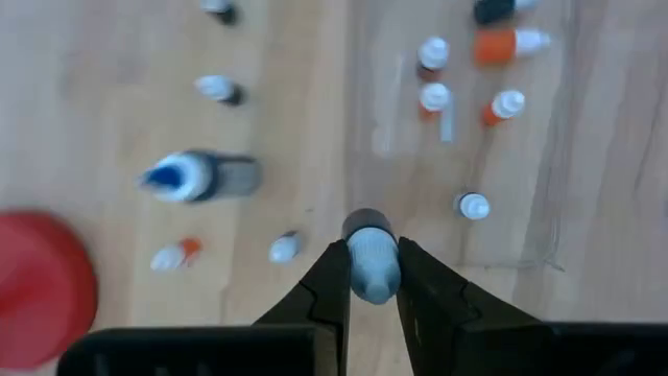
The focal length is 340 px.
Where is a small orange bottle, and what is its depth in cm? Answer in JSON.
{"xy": [502, 45], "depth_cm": 23.9}
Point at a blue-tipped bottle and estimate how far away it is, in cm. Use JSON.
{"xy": [195, 175], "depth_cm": 19.1}
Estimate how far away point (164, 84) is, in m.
0.281
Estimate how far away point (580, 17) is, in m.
0.238
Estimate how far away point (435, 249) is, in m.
0.261
